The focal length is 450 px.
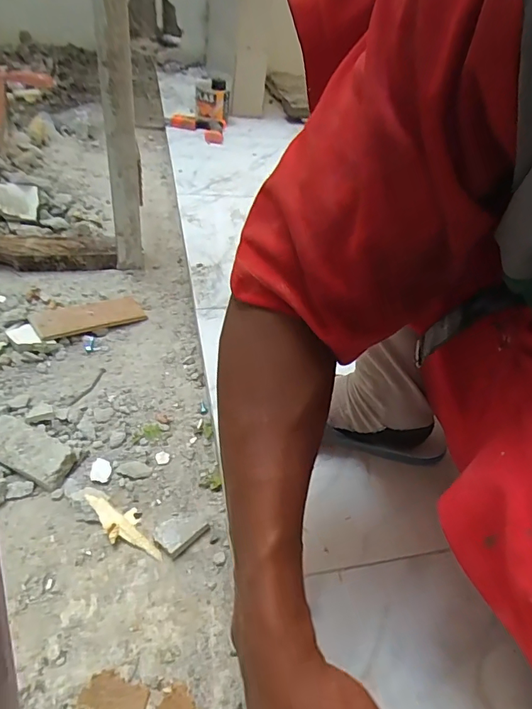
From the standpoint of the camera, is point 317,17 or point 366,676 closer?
point 317,17

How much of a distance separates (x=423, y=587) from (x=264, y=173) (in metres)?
0.945

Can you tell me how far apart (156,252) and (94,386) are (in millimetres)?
340

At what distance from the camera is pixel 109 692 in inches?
13.59

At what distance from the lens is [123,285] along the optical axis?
0.728 m

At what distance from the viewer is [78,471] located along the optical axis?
479 mm

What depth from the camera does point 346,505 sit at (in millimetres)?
469

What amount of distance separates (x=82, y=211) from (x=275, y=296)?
2.353 ft

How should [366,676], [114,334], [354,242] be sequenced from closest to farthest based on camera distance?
[354,242] → [366,676] → [114,334]

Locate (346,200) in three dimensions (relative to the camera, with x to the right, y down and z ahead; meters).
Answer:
(0.038, -0.073, 0.213)

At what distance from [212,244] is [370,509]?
534 millimetres

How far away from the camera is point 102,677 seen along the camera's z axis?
1.153 ft

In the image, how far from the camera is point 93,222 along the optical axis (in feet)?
2.683

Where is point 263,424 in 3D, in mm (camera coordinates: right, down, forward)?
(-2, 40, 255)

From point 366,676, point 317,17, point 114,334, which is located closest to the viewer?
point 317,17

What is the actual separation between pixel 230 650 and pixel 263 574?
0.204 m

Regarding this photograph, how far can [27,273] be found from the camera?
28.12 inches

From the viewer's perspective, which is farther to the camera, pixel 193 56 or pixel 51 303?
pixel 193 56

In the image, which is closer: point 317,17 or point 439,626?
point 317,17

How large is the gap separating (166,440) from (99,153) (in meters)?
0.864

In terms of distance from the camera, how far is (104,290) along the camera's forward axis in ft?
2.340

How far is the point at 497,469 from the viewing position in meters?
0.226

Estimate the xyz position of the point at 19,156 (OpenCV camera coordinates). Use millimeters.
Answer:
(-490, -395, 898)
